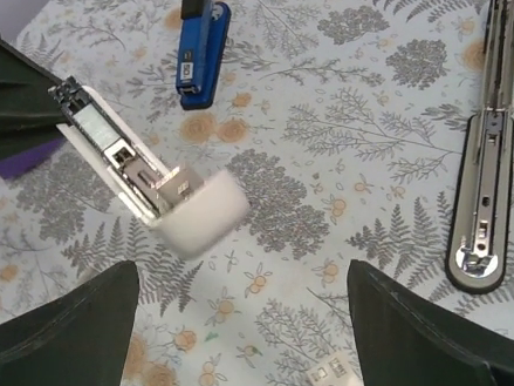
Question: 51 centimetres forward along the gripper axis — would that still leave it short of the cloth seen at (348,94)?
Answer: no

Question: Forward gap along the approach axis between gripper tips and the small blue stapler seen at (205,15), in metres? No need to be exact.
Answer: Approximately 0.40 metres.

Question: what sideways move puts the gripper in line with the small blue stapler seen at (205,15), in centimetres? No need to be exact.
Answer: Just about 4 centimetres to the left.

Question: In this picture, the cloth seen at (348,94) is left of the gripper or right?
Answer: Right, I think.

